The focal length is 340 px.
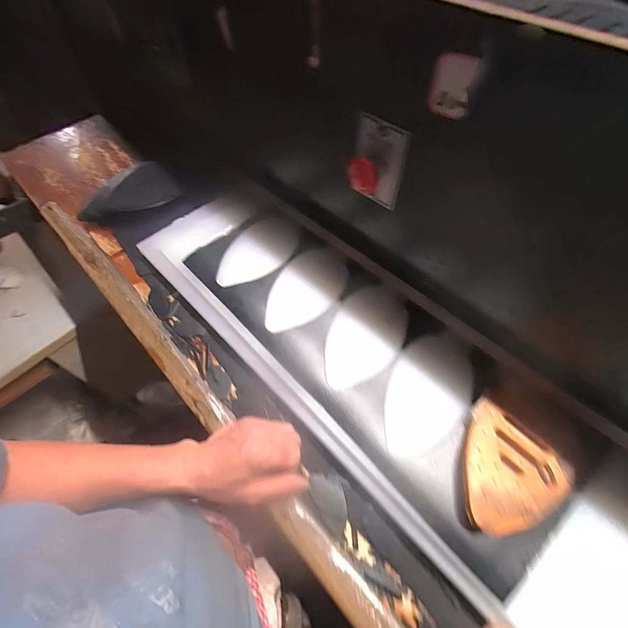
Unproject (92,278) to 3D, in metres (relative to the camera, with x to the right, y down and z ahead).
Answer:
(-0.365, -0.059, 0.556)

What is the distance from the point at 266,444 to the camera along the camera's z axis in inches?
14.51

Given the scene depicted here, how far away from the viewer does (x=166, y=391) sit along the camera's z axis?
1202mm

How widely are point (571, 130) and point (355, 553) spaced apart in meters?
0.464

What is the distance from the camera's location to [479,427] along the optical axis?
0.374 meters

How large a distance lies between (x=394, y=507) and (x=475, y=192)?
1.129 feet

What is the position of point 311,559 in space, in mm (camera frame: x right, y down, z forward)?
(-3, 255, 351)

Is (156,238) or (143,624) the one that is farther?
(156,238)

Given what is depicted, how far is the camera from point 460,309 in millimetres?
419

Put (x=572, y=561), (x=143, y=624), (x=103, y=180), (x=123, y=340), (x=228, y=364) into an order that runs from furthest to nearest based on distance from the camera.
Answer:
(x=123, y=340)
(x=103, y=180)
(x=228, y=364)
(x=572, y=561)
(x=143, y=624)

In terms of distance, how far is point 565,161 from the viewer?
0.314 m

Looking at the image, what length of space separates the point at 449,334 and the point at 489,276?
3.34 inches

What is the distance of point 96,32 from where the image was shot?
0.757 metres

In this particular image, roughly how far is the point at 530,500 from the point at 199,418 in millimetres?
379

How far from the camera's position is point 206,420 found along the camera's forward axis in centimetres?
43.3

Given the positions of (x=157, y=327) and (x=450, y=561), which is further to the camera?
(x=157, y=327)

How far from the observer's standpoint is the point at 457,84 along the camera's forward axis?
0.269 m

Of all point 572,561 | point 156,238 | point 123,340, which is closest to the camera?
point 572,561

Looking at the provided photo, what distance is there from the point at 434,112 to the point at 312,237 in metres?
0.302

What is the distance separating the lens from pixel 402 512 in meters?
0.364

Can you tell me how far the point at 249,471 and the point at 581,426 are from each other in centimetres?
37.7

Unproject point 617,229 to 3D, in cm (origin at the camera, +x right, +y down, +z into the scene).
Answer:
(32.0, -8.9, 35.5)

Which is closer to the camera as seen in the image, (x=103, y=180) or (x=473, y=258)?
(x=473, y=258)
